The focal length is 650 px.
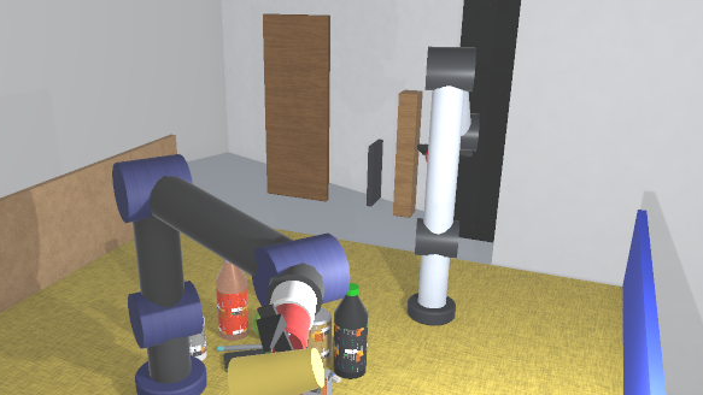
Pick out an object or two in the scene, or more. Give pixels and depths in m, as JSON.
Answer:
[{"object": "cup", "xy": [274, 377], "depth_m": 0.735}, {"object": "bottle", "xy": [232, 302], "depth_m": 1.395}]

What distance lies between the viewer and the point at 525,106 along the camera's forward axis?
7.505 feet

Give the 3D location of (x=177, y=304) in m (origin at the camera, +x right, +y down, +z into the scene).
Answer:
(-0.321, 0.197, 1.169)

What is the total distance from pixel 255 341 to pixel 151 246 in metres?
0.41

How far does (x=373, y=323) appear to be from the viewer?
59.87 inches

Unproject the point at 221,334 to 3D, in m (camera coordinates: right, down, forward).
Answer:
(-0.294, 0.309, 1.432)

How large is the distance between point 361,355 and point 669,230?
1419 mm

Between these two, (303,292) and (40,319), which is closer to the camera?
(303,292)

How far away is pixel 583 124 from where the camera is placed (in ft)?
7.36

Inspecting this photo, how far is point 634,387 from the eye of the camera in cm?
113.7

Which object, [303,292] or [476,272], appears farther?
[476,272]

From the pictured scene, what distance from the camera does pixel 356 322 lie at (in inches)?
49.77

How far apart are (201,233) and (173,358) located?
0.32 m

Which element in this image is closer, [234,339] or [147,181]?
[147,181]

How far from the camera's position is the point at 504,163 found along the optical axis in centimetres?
236.9

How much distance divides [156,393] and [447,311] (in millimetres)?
687

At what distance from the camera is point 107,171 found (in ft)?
5.96

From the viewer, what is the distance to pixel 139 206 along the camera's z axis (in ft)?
3.50
